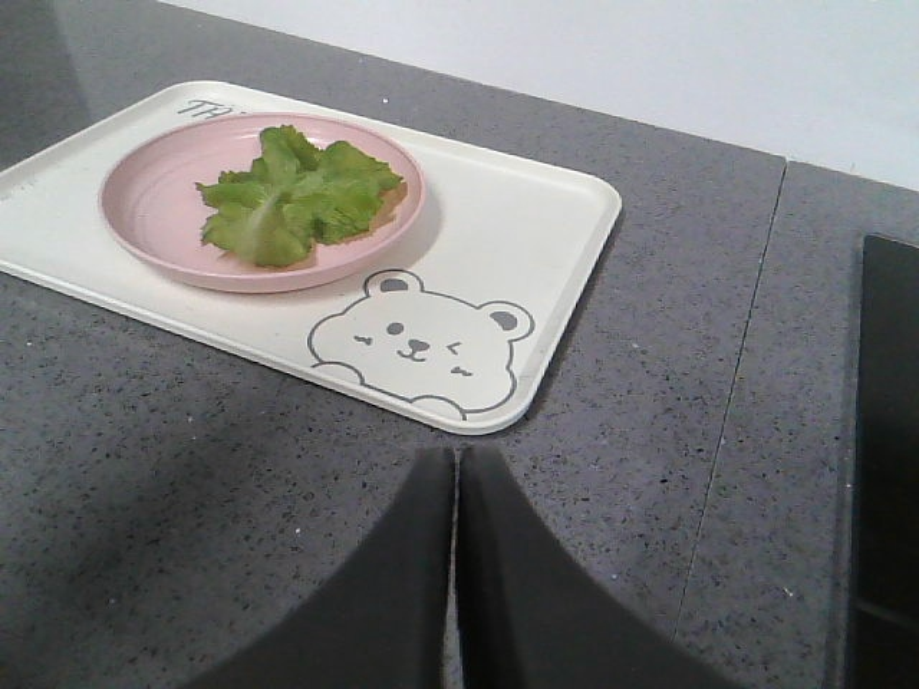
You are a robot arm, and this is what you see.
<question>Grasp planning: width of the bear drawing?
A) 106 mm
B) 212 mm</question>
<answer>A</answer>
